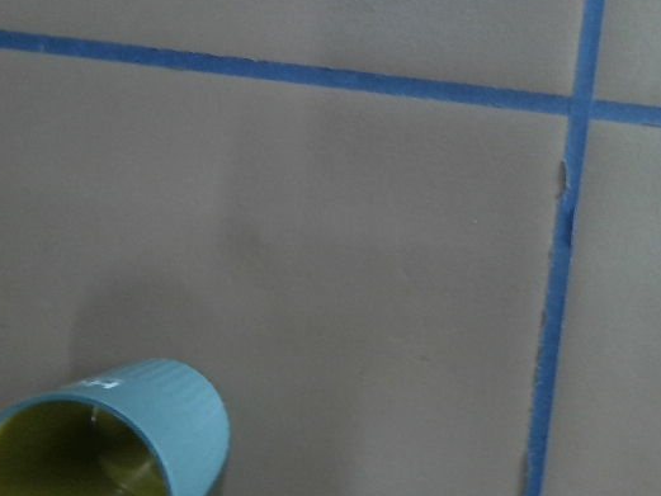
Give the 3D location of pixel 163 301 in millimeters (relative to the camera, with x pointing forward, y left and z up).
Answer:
(313, 90, -29)

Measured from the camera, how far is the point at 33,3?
12.58 inches

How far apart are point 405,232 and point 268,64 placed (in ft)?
0.378

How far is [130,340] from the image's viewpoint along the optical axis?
0.314 metres

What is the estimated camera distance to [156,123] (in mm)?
315

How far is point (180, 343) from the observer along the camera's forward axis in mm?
312

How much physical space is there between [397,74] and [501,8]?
0.063 meters

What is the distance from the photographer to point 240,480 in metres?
0.310

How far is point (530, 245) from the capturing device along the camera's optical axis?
0.303 meters

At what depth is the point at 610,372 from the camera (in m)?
0.301

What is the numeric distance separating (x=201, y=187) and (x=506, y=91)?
0.168 meters

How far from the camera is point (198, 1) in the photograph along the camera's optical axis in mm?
315

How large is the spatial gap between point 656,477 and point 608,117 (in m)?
0.186

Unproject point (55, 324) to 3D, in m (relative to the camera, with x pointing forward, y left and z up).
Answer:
(0.316, 0.149, -0.041)

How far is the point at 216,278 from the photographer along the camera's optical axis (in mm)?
312

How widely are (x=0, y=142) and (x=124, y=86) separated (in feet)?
0.247

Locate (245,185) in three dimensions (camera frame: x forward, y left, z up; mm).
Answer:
(312, 45, 33)

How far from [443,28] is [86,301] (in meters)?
0.238
